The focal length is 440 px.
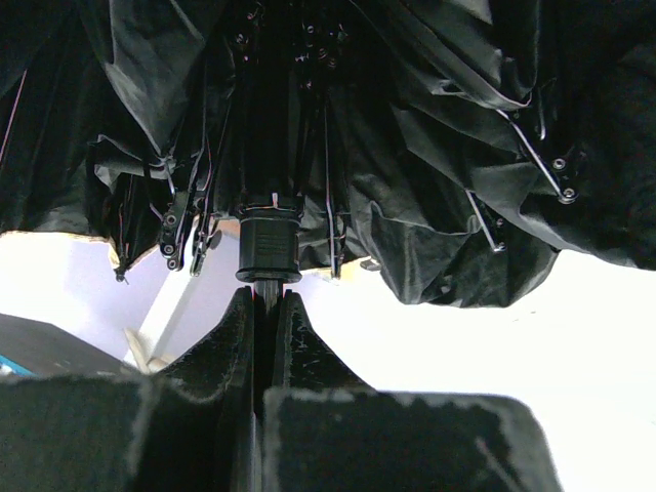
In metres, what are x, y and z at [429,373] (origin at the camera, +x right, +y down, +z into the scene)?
(0.155, 0.196, 0.689)

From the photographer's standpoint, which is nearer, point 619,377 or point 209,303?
point 619,377

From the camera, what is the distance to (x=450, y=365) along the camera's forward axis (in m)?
0.694

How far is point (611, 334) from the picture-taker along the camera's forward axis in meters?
0.474

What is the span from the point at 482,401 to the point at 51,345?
583 mm

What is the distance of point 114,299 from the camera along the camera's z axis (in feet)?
2.311

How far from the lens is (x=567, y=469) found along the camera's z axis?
0.645m

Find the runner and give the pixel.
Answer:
(268,246)

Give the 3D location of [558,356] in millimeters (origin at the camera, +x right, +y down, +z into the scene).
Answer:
(291, 140, 582)

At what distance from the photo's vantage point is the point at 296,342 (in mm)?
96

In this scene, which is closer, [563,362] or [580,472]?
[563,362]

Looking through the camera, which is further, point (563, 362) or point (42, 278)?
point (42, 278)

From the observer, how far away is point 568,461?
64.9cm

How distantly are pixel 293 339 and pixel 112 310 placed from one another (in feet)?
2.288

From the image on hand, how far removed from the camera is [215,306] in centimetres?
71.7

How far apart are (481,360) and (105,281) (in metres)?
0.621

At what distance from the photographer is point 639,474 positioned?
0.648 metres

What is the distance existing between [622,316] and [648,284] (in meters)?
0.071
